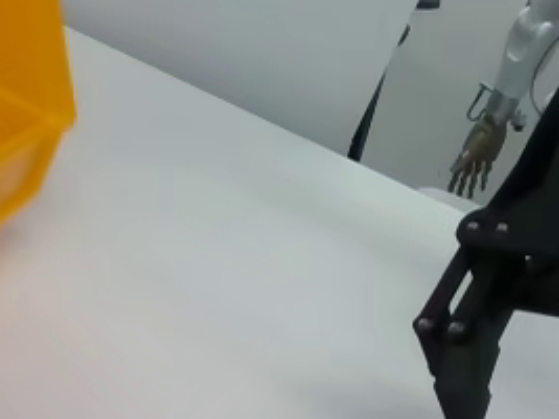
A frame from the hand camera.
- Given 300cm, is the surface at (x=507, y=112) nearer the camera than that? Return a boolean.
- True
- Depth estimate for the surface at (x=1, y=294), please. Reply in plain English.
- Roughly 49.8cm.
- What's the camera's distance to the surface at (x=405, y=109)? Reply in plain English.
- Its depth is about 275.4cm.
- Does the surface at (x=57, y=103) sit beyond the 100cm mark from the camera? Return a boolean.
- False
